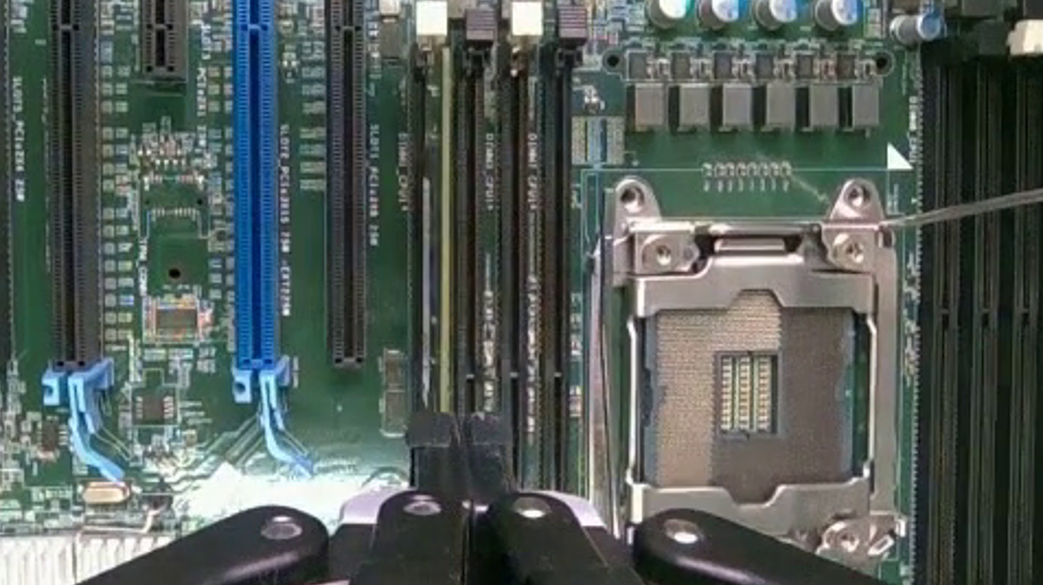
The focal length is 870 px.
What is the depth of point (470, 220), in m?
0.201
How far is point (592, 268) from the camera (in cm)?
20.3
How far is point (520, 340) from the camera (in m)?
0.202
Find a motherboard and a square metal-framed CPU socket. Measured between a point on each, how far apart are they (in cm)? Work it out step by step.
Motherboard: at (331, 117), depth ~ 19.7 cm
Square metal-framed CPU socket: at (759, 364), depth ~ 20.5 cm
Gap across the image ~ 11.7 cm
Depth gap = 20.5 - 19.7 = 0.8 cm
Total distance = sqrt(gap across the image**2 + depth gap**2) = sqrt(11.7**2 + 0.8**2) = 11.7 cm
